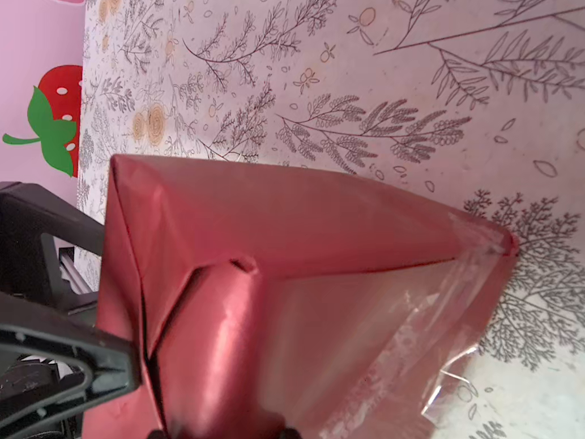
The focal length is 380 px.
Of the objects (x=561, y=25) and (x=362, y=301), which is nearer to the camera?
(x=362, y=301)

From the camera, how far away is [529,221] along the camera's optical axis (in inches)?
6.23

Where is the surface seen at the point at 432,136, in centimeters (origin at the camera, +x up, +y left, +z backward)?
(3.3, -5.9, -18.1)

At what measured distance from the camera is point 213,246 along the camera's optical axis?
0.224 feet

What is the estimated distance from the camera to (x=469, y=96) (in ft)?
0.56

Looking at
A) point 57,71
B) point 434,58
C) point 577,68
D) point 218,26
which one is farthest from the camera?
point 57,71

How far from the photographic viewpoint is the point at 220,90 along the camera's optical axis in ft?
0.94

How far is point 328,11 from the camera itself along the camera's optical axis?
218mm

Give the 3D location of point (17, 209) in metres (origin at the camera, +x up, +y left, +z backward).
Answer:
(0.004, 0.111, -0.137)

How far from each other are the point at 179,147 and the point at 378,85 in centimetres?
19.2

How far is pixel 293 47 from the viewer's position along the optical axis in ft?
0.77

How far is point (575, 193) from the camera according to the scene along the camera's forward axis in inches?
5.88

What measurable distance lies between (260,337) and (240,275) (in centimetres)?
1.2

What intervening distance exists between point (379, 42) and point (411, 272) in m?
0.13

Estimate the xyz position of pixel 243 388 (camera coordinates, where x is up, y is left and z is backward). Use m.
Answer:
(-0.030, 0.009, -0.070)

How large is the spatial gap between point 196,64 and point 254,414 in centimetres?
29.0

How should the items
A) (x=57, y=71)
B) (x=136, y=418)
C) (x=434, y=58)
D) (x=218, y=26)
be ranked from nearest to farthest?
(x=136, y=418)
(x=434, y=58)
(x=218, y=26)
(x=57, y=71)

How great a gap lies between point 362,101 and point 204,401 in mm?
167

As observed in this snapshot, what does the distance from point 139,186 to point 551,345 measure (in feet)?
0.50

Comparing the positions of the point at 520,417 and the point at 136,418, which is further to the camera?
the point at 520,417

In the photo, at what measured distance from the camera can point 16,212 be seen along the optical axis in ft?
0.45

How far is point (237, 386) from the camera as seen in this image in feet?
0.23

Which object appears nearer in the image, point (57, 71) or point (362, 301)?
point (362, 301)
